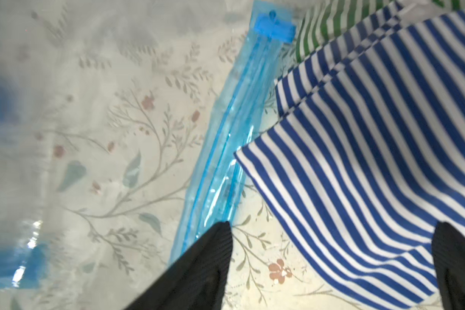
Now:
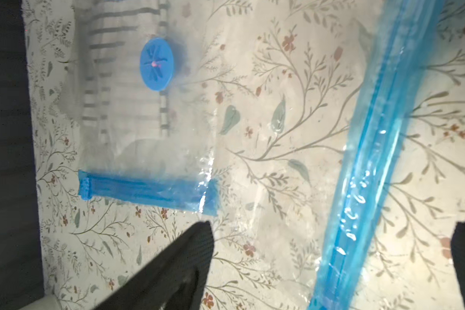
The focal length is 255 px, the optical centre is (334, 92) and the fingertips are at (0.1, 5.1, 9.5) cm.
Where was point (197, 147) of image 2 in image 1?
[20, 208]
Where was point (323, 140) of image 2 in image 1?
[177, 193]
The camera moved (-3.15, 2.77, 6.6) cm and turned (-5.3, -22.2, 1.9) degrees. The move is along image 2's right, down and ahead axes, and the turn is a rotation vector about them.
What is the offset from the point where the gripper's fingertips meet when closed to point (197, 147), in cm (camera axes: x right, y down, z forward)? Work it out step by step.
Same point in image 1: (20, 208)
Lens distortion: small, but non-square pixels can throw off triangulation
Depth ≈ 26.9 cm
Right of the camera ≈ -14.4 cm
Down from the camera ≈ 5.4 cm
Offset = (right, down, depth) - fingertips = (-14.4, 5.4, 26.9) - (0.1, 5.1, 9.5) = (-14.5, 0.3, 17.4) cm
Between the fingers? no
